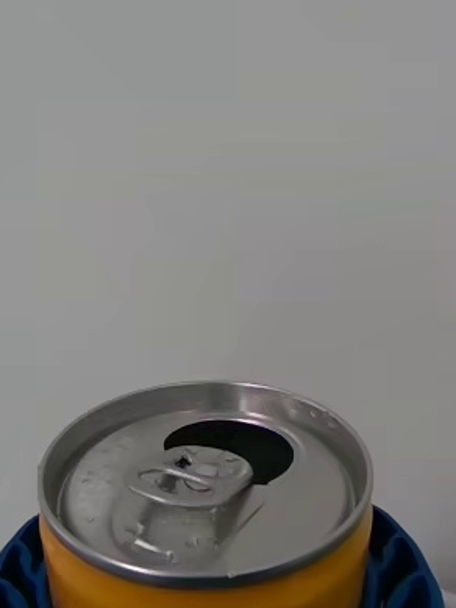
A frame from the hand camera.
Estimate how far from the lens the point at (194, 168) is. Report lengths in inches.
11

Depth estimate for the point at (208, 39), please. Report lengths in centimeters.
27

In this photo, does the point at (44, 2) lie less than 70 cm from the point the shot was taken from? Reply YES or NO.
YES.

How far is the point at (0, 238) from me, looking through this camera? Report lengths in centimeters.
34

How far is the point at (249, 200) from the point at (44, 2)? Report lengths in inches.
5

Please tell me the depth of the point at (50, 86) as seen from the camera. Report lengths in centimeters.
30

